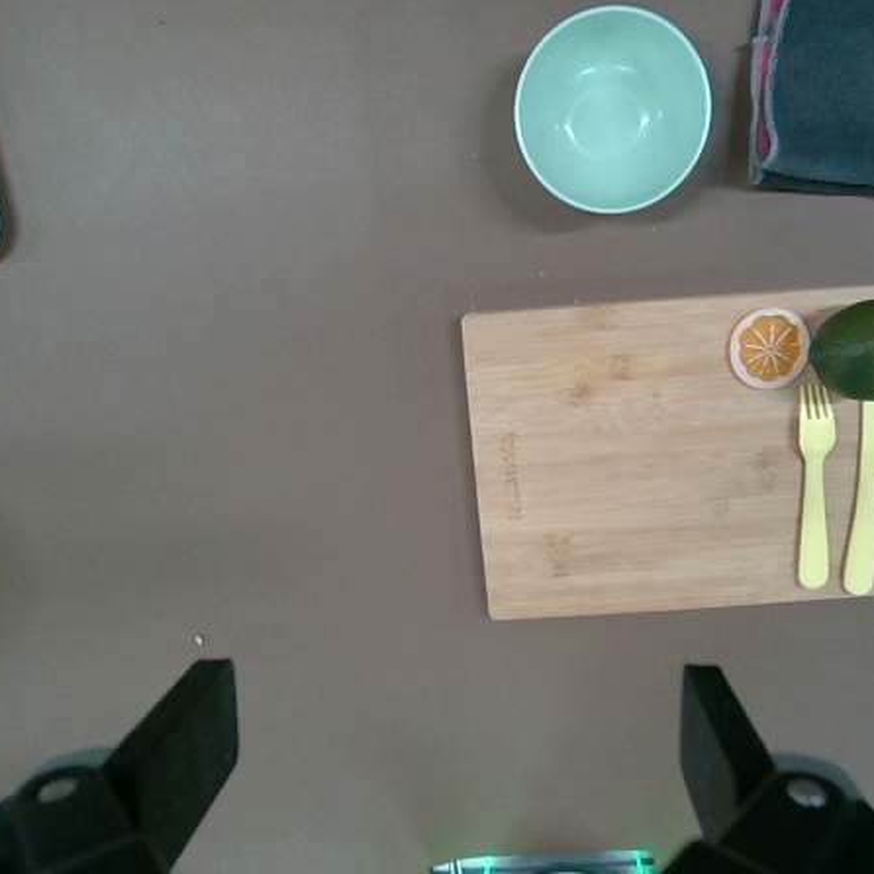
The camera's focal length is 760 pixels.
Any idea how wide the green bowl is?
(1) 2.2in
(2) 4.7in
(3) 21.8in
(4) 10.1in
(2)
